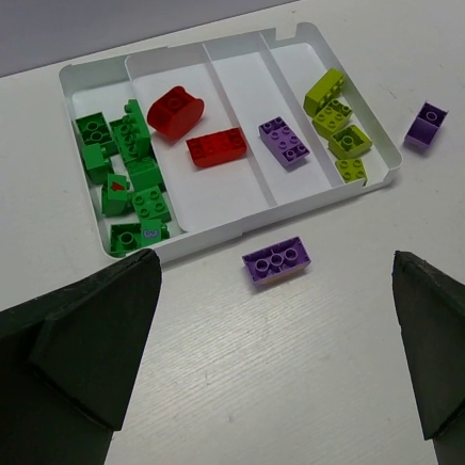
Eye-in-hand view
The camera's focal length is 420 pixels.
Turn this picture upside down. Is the yellow-green brick at (x=326, y=89) then on the right or left of the red lego at (x=213, y=149)?
Options: left | right
=> left
From the viewpoint of someone looking back toward the camera, is the red lego at (x=213, y=149) left of the yellow-green brick at (x=326, y=89)?
Options: no | yes
=> no
Reading the photo as a north-up map, which of the yellow-green brick at (x=326, y=89) or the purple lego at (x=282, y=259) would you reach first when walking in from its northern edge?
Options: the purple lego | the yellow-green brick
=> the yellow-green brick
